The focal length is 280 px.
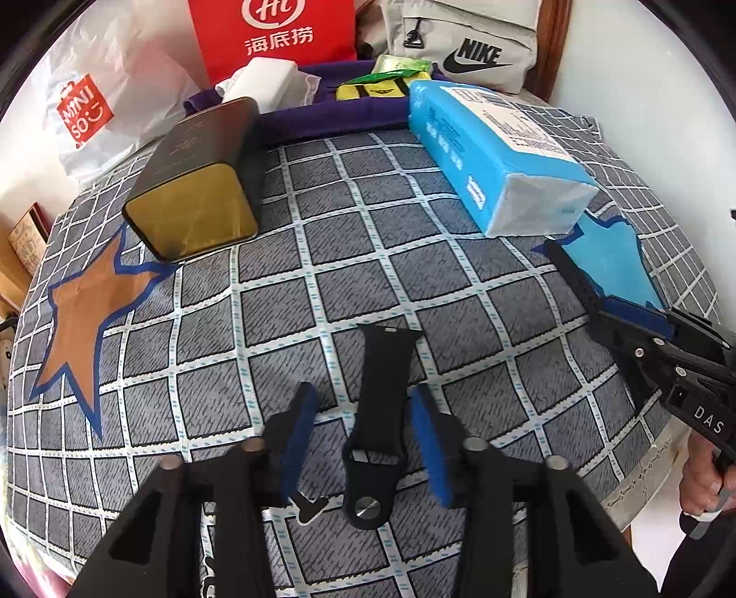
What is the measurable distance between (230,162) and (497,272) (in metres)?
0.159

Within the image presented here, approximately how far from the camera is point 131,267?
0.158 meters

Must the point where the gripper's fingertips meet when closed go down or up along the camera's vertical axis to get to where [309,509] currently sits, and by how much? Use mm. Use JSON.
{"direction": "down", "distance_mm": 46}

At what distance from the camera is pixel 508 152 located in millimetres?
123

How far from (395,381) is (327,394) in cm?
3.1

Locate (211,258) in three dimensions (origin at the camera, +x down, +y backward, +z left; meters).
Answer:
(-0.039, -0.158, 0.097)

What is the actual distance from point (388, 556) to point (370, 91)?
15.20 inches

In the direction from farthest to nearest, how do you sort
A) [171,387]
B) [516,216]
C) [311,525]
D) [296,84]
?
[296,84] > [516,216] > [171,387] > [311,525]

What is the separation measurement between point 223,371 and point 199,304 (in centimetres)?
4.8

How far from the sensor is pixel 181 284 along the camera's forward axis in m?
0.151

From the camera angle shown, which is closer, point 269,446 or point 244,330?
point 269,446

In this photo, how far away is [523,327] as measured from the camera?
0.445 ft

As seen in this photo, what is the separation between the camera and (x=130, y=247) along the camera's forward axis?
16.7 centimetres

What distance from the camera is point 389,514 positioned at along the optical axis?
0.096m

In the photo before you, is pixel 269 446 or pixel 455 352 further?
pixel 455 352

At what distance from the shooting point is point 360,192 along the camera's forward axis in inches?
7.16

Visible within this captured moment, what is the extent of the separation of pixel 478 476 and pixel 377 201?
0.169 m

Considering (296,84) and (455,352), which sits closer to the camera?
(455,352)

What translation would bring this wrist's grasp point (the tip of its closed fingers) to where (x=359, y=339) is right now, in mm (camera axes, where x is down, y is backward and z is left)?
(-26, -4, 2)

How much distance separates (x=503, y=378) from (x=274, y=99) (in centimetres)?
29.8

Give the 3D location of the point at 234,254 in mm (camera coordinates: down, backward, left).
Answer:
(-41, -159, 80)

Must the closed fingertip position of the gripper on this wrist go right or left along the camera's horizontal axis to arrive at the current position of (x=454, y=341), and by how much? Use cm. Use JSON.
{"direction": "right", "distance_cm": 4.5}

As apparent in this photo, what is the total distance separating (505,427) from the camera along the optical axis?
0.115 meters

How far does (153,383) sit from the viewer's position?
11.9 centimetres

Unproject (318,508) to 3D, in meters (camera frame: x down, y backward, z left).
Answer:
(0.080, -0.100, 0.019)

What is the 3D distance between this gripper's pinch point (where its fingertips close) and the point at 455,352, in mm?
49

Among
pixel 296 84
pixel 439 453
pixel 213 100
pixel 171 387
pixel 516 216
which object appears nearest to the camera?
pixel 439 453
